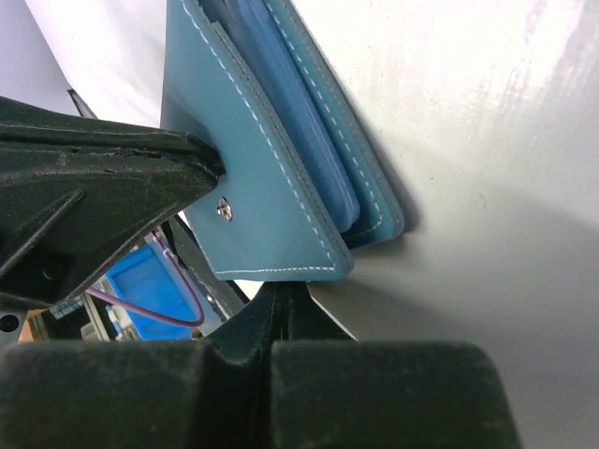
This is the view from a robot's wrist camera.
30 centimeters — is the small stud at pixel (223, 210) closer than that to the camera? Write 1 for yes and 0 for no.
1
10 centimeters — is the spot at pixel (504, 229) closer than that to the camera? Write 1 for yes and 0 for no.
1
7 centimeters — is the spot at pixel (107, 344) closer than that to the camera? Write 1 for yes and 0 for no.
1
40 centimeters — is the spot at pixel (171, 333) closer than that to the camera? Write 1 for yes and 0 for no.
0
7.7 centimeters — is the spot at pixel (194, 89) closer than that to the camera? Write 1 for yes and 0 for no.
0
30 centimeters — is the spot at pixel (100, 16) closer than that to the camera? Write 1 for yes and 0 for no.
1
